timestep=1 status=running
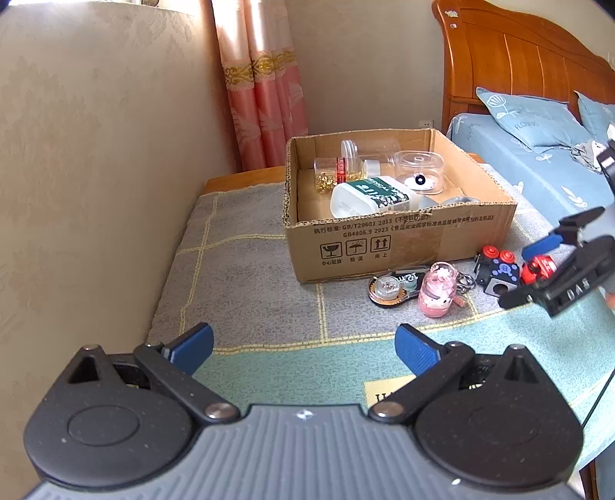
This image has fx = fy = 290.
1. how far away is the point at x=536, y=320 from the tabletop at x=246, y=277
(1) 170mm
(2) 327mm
2
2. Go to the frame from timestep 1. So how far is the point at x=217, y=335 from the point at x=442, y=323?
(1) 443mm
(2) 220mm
2
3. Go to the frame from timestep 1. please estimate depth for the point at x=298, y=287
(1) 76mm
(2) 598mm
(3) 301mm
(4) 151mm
3
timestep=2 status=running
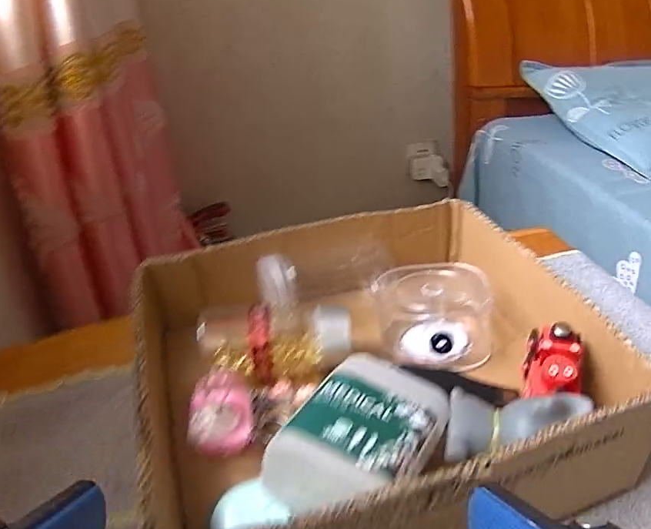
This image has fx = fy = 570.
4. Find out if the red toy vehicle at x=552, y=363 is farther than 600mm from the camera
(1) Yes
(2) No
2
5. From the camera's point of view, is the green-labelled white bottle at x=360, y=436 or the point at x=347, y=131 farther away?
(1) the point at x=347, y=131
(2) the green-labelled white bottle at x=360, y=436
1
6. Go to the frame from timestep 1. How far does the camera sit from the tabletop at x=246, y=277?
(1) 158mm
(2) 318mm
2
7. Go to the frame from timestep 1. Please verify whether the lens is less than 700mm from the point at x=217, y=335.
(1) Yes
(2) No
1
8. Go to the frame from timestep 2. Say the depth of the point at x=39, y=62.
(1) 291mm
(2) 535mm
2
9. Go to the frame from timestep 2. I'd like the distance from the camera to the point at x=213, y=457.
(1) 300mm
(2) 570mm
1
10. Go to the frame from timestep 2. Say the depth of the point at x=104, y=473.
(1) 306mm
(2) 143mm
1
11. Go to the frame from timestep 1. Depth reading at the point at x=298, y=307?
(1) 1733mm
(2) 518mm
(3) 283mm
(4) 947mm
3
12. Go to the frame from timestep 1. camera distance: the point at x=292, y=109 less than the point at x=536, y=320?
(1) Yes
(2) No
2
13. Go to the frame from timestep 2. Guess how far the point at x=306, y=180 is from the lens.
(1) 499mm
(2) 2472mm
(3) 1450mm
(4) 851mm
3
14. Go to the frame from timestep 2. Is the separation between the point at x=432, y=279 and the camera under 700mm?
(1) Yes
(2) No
1
